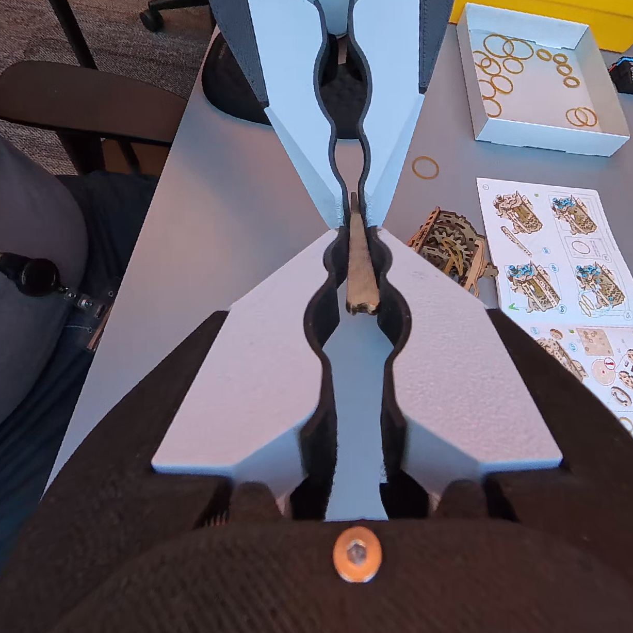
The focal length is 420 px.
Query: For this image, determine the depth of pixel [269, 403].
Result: roughly 7.8 cm
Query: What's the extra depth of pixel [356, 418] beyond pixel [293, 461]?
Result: roughly 24.5 cm
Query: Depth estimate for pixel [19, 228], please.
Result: roughly 36.1 cm
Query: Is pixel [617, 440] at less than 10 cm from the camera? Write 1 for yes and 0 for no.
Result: 1
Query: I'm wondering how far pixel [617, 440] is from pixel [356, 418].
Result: roughly 26.0 cm
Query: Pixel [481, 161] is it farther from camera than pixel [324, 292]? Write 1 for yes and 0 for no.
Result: 1
